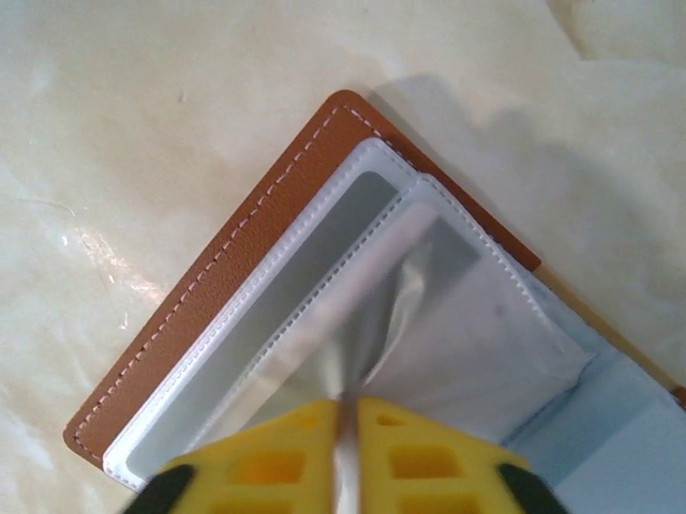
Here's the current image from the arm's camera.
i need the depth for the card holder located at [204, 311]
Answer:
9.2 centimetres.
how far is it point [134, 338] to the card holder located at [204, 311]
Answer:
2.2 centimetres.
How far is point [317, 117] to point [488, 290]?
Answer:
5.1 centimetres.
